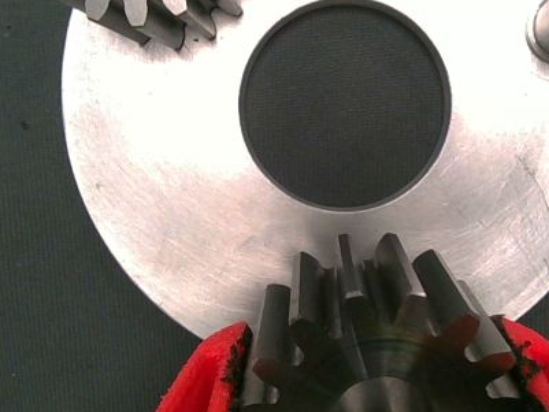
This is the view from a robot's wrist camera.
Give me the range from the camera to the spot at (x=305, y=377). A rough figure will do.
0.07 m
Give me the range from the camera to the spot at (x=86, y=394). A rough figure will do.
0.15 m
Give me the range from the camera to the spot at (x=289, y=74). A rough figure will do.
0.13 m
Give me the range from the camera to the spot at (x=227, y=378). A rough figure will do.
0.08 m
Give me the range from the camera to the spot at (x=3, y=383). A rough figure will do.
0.15 m
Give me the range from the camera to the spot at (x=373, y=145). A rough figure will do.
0.13 m
